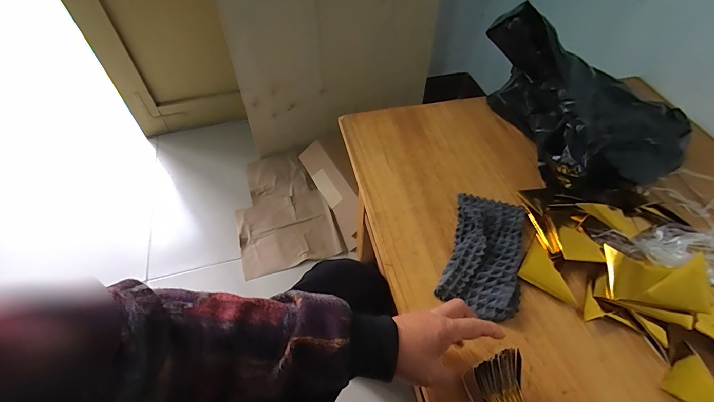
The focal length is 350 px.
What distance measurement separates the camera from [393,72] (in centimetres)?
113.6

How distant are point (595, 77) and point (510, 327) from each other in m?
0.517

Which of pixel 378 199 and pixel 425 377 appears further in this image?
pixel 378 199

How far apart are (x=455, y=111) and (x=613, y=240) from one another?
34.1 cm

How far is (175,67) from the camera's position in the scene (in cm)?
98.4

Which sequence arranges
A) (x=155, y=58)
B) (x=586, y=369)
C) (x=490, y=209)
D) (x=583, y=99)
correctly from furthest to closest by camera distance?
(x=155, y=58) → (x=583, y=99) → (x=490, y=209) → (x=586, y=369)

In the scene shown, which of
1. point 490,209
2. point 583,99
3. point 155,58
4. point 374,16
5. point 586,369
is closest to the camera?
point 586,369

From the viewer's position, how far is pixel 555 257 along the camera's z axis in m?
0.479

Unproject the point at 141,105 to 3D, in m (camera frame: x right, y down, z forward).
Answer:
(-0.678, -0.301, 1.092)

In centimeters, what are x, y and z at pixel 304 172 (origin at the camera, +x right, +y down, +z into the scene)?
(-17.6, -9.4, 116.4)

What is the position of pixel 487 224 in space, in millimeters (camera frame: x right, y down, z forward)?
(190, 34, 504)

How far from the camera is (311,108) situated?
44.51 inches

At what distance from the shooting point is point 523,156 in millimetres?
594

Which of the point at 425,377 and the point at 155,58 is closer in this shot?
the point at 425,377

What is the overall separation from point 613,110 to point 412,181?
37.5 centimetres

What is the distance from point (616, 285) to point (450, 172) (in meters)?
0.269

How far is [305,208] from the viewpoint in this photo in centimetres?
106.0

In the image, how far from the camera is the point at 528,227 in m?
0.508

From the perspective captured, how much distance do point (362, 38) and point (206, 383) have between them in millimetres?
1007

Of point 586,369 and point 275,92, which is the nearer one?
point 586,369

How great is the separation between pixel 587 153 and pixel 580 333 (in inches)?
9.27

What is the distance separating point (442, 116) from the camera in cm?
66.6

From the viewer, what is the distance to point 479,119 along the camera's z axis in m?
0.657
